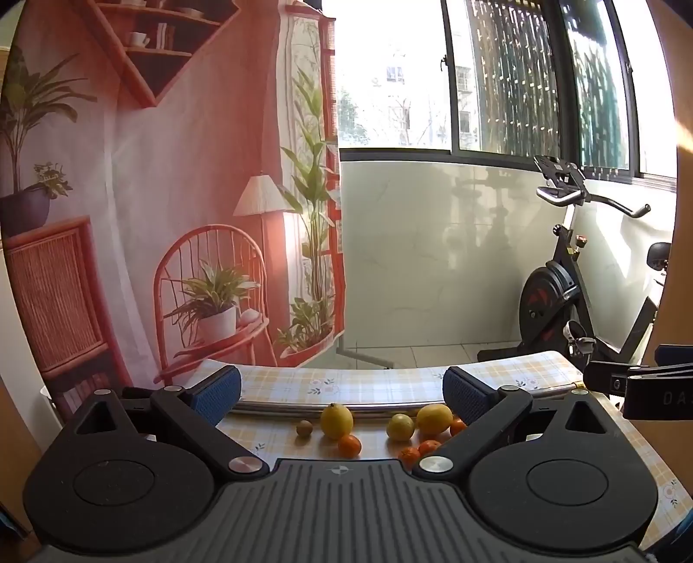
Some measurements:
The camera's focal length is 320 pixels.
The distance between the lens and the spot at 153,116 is 583 mm.
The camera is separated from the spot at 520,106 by 1418 mm.
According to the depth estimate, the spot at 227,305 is 898 mm from the camera.
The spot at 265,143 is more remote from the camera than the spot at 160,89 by 342 mm.
